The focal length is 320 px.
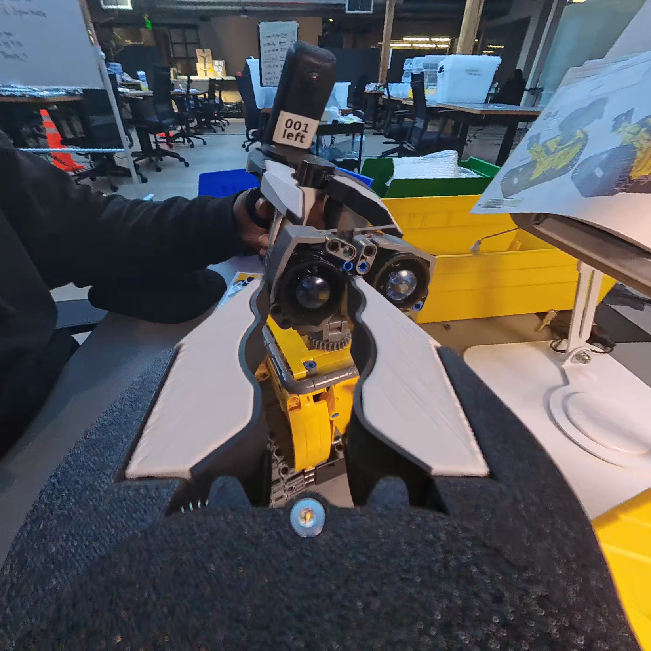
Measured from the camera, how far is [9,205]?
31.5 cm

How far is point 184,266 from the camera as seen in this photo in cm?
39.5

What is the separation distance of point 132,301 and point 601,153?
480 millimetres

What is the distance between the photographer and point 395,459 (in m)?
0.07

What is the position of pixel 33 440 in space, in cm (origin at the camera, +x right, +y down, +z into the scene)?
(-25.2, 9.8, 26.9)

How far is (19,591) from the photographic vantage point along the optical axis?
0.05m

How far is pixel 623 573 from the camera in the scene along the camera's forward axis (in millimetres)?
187

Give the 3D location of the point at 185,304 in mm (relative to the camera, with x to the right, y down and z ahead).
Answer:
(-182, -29, 406)

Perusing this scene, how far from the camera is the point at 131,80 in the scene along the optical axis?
159.77 inches

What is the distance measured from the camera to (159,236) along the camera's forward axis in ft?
1.21

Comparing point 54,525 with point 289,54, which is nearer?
point 54,525

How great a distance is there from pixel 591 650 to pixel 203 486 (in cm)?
6.2

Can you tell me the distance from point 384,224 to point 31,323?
1.128 feet

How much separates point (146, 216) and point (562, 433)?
485 mm

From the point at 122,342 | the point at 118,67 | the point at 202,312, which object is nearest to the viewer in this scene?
the point at 122,342

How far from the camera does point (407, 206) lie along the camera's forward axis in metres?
0.52

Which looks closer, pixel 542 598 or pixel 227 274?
pixel 542 598
